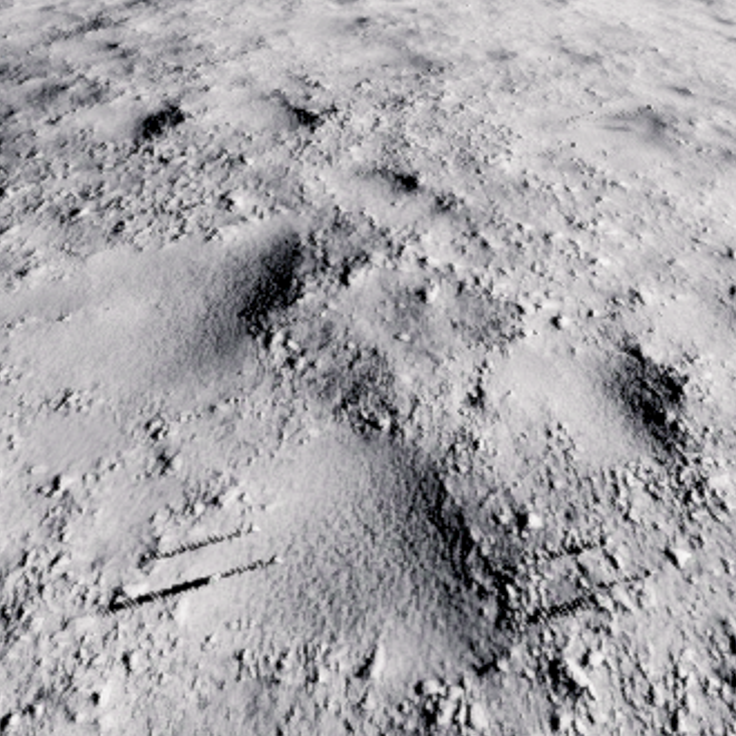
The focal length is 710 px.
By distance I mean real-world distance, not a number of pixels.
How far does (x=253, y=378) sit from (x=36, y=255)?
5.26 ft

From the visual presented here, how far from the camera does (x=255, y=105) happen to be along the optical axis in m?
5.67

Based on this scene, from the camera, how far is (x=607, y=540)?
247 centimetres

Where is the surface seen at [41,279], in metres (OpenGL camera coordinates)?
(-1.61, 0.47, -3.84)

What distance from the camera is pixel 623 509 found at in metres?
2.64

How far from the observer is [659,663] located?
224cm

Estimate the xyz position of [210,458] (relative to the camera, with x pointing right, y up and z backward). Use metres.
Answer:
(-0.57, -0.31, -2.91)

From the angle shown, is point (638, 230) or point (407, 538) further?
point (638, 230)

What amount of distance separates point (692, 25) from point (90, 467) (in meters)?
11.6

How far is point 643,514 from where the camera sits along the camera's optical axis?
262cm

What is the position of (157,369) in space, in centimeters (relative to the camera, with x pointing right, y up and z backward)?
(-88, 2, -330)

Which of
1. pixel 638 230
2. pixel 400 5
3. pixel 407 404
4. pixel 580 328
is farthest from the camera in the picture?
pixel 400 5

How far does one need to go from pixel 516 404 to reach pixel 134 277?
6.77 ft

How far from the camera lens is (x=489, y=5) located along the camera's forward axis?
9909mm

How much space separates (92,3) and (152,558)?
8.22 metres

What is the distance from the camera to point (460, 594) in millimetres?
2443

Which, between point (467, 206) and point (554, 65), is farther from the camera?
point (554, 65)

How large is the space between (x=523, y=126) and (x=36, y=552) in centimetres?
460

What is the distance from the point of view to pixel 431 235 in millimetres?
4120

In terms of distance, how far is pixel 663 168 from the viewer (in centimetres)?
506

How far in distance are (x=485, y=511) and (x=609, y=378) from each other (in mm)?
945

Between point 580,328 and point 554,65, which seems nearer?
point 580,328

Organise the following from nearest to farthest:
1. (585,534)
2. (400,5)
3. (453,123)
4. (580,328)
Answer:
(585,534) < (580,328) < (453,123) < (400,5)
